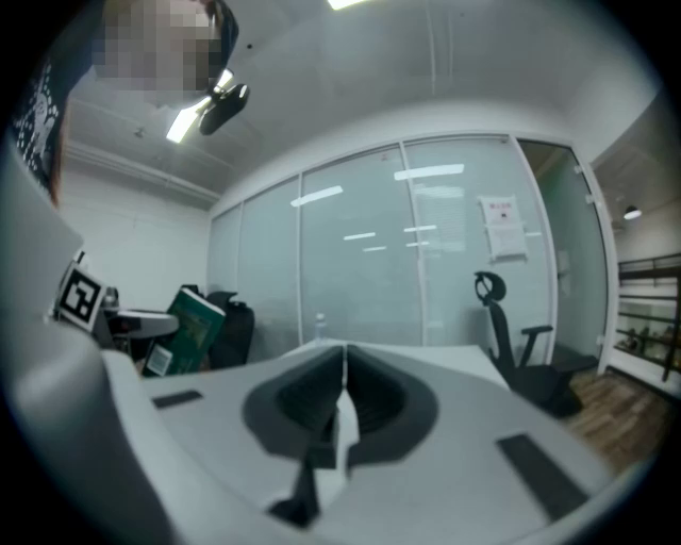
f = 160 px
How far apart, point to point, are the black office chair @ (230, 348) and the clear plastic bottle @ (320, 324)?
584 millimeters
